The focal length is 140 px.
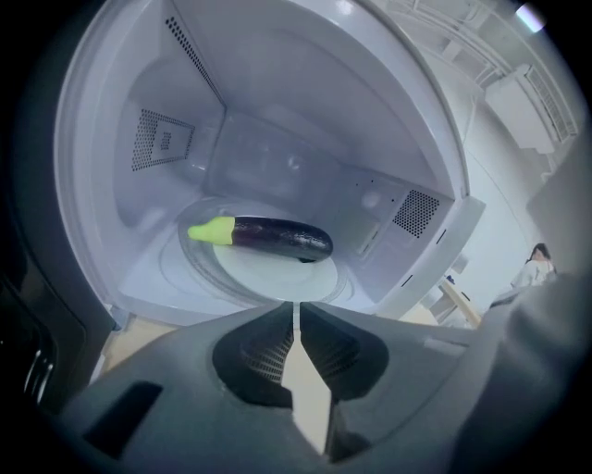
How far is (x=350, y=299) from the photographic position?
0.175 meters

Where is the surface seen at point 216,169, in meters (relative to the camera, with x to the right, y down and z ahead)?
(-0.165, -0.133, 0.250)

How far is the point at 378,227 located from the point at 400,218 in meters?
0.036

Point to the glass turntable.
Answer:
(198, 255)

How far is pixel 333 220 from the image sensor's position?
0.294 metres

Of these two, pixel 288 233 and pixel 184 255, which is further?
pixel 288 233

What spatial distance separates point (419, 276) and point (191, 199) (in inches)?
15.07

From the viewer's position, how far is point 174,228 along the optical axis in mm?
134

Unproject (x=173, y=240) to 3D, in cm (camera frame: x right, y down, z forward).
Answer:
(-13.2, 0.6, 12.1)

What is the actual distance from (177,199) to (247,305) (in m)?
0.175

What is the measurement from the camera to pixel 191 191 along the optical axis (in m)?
0.201

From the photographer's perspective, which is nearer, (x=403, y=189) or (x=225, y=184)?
(x=403, y=189)

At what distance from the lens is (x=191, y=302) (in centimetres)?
8.8

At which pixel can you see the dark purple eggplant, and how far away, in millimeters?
(277, 236), 166 millimeters

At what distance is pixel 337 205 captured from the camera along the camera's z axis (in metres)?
0.295

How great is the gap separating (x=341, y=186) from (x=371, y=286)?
0.214 m

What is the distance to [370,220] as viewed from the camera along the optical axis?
218 mm

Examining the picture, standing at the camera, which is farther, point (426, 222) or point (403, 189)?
point (403, 189)

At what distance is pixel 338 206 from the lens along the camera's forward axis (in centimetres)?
29.2
